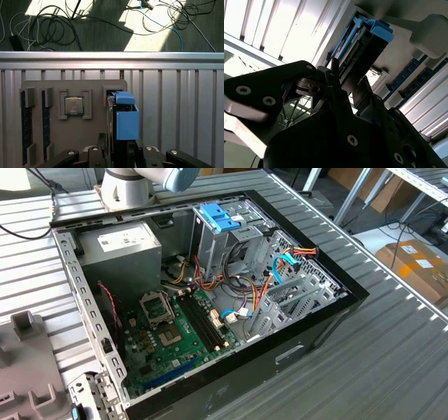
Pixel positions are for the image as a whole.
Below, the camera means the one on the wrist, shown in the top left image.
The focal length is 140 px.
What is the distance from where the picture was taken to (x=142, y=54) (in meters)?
0.285

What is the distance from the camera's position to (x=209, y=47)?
115.4 cm

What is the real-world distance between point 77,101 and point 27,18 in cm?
118.0

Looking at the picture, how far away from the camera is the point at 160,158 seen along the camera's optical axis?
0.100m

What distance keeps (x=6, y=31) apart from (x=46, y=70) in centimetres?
115.1

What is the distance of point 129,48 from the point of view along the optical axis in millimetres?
1128

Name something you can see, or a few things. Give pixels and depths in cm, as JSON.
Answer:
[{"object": "ribbed tabletop", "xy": [175, 115], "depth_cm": 29.2}, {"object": "upright disk", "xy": [127, 122], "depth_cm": 12.1}, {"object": "memory sticks", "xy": [24, 133], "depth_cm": 24.6}, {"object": "grey tray", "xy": [52, 139], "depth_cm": 27.5}, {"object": "processor", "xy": [74, 105], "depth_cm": 26.2}]

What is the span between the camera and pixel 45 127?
0.254 m

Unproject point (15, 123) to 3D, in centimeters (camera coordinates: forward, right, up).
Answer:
(27.9, -19.8, -7.6)

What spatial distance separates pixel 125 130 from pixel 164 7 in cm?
128.6

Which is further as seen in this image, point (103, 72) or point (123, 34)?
point (123, 34)

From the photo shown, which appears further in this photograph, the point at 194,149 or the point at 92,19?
the point at 92,19

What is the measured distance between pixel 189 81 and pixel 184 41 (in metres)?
1.028

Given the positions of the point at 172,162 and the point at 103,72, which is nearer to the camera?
the point at 172,162

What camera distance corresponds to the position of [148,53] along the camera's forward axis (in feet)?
0.937

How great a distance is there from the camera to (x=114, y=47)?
112.2cm

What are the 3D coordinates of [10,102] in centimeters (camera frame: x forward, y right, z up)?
(27.8, -20.7, -3.3)

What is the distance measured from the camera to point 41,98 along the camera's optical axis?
0.246 meters
